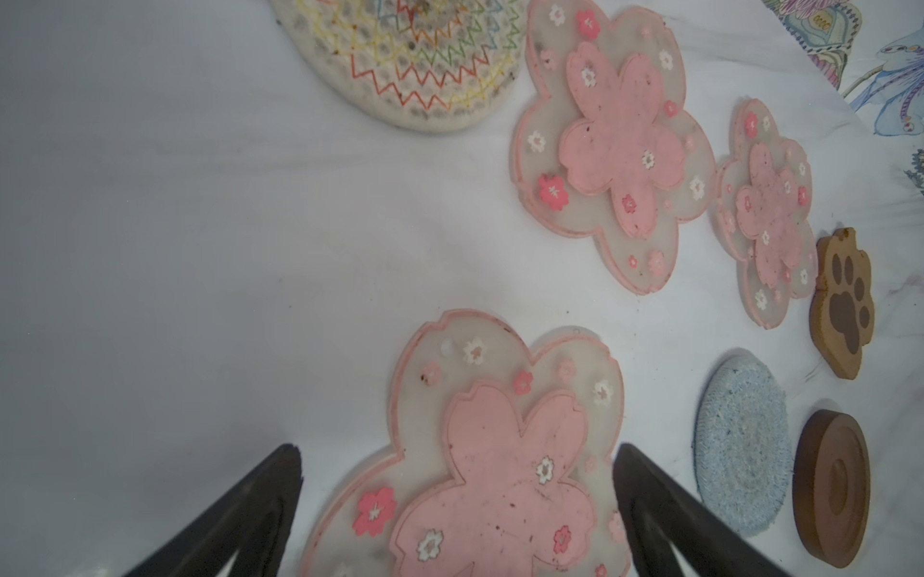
remaining TCP advance to the near-row pink translucent flower-shaped coaster near x=765, y=177 (centimeters)? About 18.8 centimetres
remaining TCP advance to the paw coaster near x=842, y=315 (centimeters)? About 17.4 centimetres
remaining TCP advance to the pink flower coaster near x=614, y=163 (centimeters)? About 12.0 centimetres
Quick one: lateral offset from the jaws to the near-row pink translucent flower-shaped coaster near x=765, y=177 (centimeters)? 23.7 centimetres to the right
How far should you strafe to line up with the pink flower coaster near x=614, y=163 (centimeters)? 8.7 centimetres to the right
How much up or down, in tool terms, separates the jaws' aim from the pink flower coaster near x=614, y=163 (centimeters)? 6.2 centimetres up
How far do the fingertips need to slide left or right to match up with the paw coaster near x=842, y=315 (centimeters)? 33.9 centimetres to the right
Does the hand have to go higher or lower in its camera image to point at the near-row pink translucent flower-shaped coaster near x=765, y=177? Up
